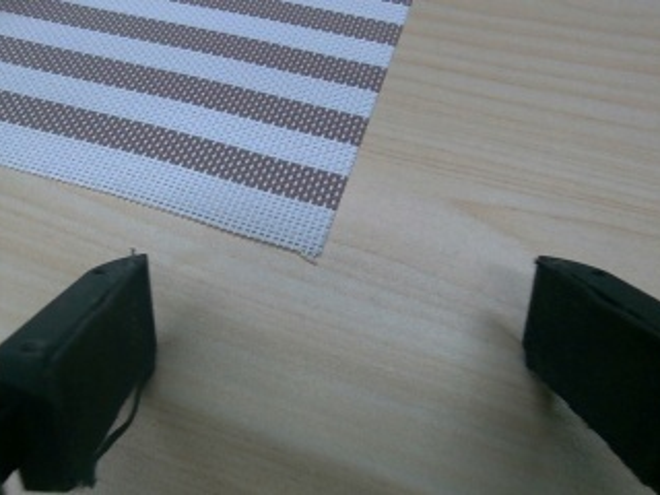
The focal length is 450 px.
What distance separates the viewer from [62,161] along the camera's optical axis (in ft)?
0.403

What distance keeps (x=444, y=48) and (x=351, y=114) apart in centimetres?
4.5

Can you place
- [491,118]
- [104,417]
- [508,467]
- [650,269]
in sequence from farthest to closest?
[491,118] → [650,269] → [508,467] → [104,417]

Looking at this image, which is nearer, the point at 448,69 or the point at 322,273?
the point at 322,273

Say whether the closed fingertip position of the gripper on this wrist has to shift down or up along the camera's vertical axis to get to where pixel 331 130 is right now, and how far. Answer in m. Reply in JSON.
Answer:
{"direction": "up", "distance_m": 0.041}

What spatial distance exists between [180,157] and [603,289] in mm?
105

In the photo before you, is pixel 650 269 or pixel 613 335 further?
pixel 650 269

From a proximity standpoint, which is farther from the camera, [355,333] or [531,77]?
[531,77]

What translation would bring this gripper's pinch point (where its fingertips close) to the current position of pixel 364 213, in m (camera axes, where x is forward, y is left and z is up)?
(0.008, -0.008, 0.015)

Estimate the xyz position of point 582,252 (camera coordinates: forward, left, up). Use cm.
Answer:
(11.9, -6.4, -0.1)

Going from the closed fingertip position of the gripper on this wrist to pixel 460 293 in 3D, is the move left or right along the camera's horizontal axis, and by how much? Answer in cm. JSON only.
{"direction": "right", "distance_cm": 3.1}

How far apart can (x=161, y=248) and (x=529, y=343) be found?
9.0 centimetres

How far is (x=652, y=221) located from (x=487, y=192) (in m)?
0.043

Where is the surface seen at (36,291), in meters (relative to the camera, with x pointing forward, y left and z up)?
(0.105, 0.072, -0.011)

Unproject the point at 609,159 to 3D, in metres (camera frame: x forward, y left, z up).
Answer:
(0.133, -0.079, 0.025)

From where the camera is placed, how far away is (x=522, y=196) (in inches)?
4.95

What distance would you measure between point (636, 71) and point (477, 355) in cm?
11.5

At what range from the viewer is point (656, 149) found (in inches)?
5.35

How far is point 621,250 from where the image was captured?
12.0cm

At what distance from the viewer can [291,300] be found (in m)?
0.108

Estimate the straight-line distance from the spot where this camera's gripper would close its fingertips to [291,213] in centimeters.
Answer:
2.0

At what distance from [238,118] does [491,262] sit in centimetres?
8.2

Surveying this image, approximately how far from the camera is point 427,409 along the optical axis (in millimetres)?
98

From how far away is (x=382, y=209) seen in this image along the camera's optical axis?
0.397 feet

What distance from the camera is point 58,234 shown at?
113mm

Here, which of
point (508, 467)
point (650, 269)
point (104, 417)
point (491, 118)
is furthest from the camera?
point (491, 118)

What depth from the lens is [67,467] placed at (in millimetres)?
58
